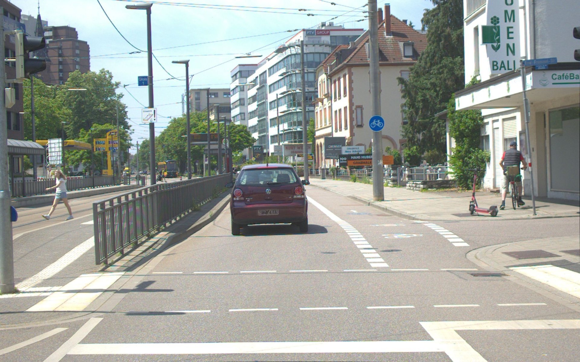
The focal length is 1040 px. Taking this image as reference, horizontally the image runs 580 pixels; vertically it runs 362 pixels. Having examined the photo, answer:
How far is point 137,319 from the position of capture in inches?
405

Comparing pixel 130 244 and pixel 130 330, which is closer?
pixel 130 330

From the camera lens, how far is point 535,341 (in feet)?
29.2

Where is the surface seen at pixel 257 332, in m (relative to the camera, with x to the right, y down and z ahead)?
(-0.28, 1.41, 9.44)

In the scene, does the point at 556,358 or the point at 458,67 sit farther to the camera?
the point at 458,67

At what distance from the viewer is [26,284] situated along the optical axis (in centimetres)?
1372

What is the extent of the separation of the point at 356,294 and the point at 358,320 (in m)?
1.83

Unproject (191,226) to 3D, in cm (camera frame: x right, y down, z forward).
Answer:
(-222, 111, 2383)

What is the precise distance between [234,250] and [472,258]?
4220 millimetres

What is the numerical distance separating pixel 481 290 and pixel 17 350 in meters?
5.88

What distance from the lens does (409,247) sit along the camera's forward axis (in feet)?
59.2

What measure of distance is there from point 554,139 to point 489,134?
8.74 metres

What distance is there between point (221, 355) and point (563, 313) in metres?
3.97

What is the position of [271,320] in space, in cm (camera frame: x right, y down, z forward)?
(-17, 140, 1016)

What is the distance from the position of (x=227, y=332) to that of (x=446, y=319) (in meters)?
2.18

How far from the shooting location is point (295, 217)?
2064 cm

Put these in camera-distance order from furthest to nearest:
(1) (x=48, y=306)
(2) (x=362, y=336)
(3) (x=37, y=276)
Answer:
(3) (x=37, y=276), (1) (x=48, y=306), (2) (x=362, y=336)

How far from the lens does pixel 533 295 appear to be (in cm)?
1180

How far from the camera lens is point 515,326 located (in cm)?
968

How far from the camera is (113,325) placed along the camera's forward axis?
384 inches

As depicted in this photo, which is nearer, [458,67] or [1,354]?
[1,354]

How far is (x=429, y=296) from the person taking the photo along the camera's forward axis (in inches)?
462

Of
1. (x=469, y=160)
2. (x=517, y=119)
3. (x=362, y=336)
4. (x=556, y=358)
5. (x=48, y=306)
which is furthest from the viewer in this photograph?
(x=469, y=160)
